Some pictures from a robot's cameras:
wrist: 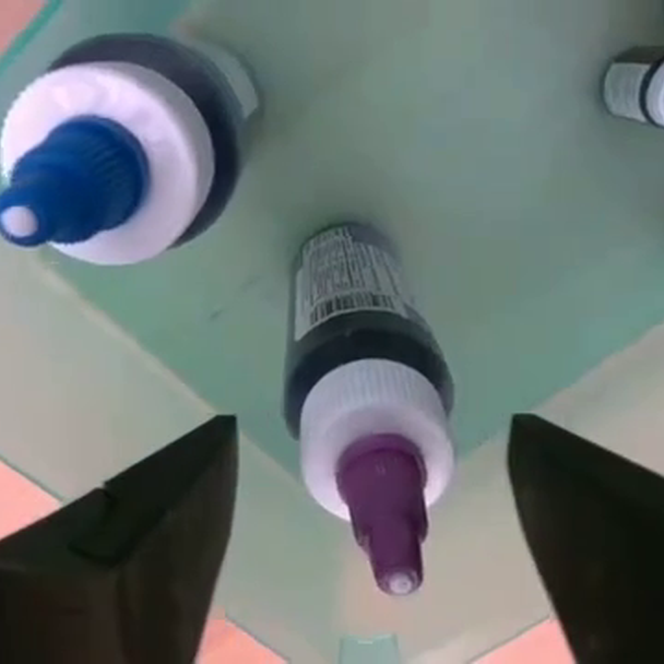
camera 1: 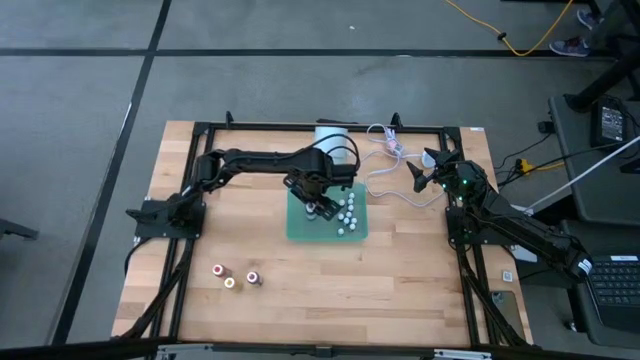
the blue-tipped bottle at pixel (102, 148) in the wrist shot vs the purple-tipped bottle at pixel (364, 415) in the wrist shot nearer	The blue-tipped bottle.
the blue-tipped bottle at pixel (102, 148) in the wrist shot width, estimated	3.5 cm.
